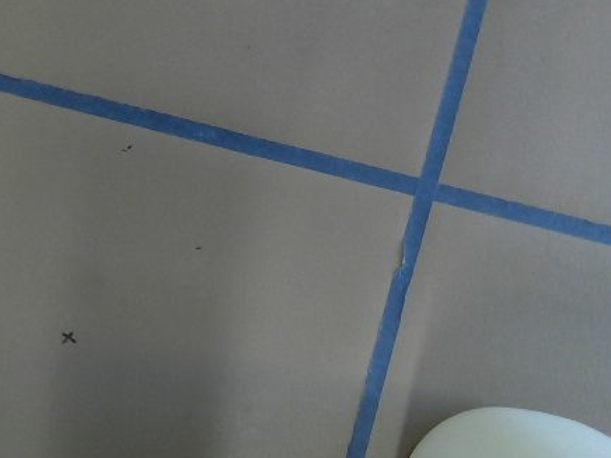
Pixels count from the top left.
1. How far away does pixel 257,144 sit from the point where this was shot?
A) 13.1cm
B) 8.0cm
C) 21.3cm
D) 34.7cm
D)
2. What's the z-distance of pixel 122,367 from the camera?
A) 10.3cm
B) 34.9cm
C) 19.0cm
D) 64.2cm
B)
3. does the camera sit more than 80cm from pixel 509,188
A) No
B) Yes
A)
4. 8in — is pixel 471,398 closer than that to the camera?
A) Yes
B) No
B)
